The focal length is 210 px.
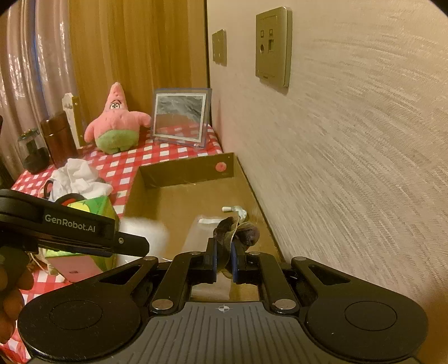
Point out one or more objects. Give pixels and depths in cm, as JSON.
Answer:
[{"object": "brown jar", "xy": [58, 137], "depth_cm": 54.1}, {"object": "pink star plush", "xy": [117, 122], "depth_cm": 57.2}]

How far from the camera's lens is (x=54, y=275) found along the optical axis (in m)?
0.279

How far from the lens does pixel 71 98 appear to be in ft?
2.968

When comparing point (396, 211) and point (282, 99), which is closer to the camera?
point (396, 211)

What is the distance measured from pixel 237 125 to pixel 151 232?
0.871 feet

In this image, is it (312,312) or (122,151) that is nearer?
(312,312)

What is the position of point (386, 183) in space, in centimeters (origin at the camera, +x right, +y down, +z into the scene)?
(8.7, -0.5, 8.7)

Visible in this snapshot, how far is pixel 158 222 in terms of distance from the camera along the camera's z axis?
0.383 m

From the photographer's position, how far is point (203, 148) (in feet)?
1.960

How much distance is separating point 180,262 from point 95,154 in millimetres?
727

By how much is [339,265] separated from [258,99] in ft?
0.741

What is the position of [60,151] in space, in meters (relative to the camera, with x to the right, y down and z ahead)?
(-0.581, -0.150, 0.570)

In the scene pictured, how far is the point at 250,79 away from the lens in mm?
278

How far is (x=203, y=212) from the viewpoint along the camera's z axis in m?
0.402

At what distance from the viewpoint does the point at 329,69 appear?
111 mm

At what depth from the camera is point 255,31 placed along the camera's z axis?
211 mm

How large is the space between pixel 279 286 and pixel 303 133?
0.142m
